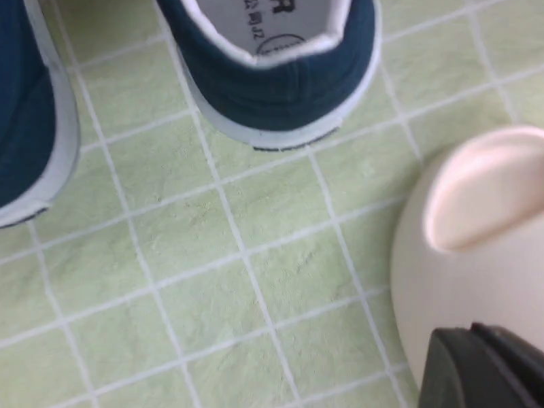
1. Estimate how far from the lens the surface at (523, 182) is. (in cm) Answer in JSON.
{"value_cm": 30.2}
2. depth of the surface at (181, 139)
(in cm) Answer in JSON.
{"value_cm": 31.2}
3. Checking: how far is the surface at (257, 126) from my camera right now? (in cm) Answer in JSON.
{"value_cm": 20.4}
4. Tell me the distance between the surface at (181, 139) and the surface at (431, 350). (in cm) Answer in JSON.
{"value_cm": 22.0}
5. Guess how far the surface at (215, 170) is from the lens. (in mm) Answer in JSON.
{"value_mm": 311}
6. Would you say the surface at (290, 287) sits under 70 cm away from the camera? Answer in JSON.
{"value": true}
